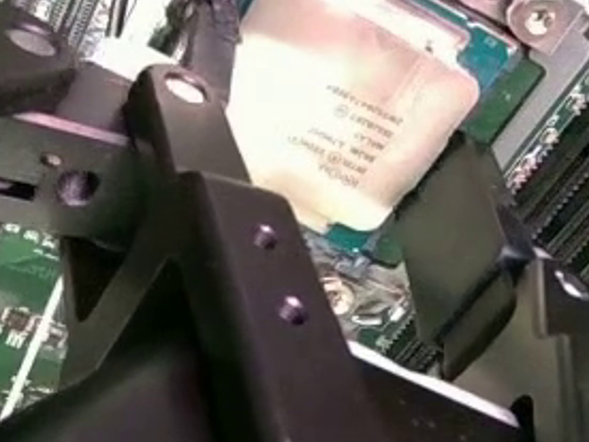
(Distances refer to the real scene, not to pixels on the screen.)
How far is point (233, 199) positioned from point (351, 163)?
0.226 ft

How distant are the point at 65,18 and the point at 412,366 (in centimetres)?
10.8

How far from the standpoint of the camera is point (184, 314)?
0.09 m

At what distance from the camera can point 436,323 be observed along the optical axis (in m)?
0.14

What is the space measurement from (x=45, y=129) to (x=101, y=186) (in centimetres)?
1.1

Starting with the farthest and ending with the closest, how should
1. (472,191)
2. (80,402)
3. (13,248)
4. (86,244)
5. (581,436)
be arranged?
(13,248), (472,191), (86,244), (581,436), (80,402)

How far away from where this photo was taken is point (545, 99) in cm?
15.7

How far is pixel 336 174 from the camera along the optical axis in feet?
0.52

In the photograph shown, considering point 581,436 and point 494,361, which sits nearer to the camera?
point 581,436

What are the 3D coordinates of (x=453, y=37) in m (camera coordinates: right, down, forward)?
(0.027, -0.032, 0.145)

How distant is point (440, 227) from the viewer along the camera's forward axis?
0.15m

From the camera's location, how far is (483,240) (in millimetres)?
134

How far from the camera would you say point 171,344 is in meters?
0.08

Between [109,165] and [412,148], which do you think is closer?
[109,165]

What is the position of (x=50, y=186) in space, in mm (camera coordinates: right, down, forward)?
(-31, -4, 107)

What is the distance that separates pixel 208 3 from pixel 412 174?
50 millimetres

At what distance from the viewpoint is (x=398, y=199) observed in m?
0.16

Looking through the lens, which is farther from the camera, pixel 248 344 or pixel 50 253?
pixel 50 253

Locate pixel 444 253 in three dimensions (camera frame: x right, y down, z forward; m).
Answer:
(0.025, 0.005, 0.144)

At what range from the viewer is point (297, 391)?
0.07 meters

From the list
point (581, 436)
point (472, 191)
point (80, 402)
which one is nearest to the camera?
point (80, 402)

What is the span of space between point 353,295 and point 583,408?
3.48 inches

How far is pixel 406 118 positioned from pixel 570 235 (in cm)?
5.0
